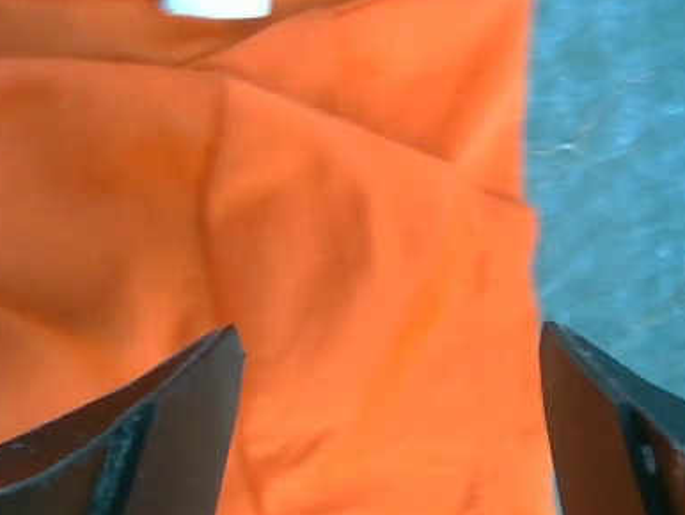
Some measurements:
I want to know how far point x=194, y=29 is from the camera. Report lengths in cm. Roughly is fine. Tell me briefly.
Point x=194, y=29 has a depth from the camera of 18 cm.
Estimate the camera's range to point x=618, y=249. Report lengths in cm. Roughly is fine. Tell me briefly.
Measured from the camera, point x=618, y=249 is 29 cm away.
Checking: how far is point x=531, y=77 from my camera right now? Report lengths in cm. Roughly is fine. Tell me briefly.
Relative to the camera, point x=531, y=77 sits at a depth of 25 cm.
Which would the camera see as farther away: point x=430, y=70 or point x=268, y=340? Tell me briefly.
Of point x=430, y=70 and point x=268, y=340, the one with the larger depth is point x=430, y=70.
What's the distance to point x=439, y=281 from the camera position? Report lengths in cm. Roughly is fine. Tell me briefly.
From where the picture was taken, point x=439, y=281 is about 21 cm away.
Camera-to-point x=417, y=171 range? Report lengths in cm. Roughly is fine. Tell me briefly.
Relative to the camera, point x=417, y=171 sits at a depth of 20 cm.
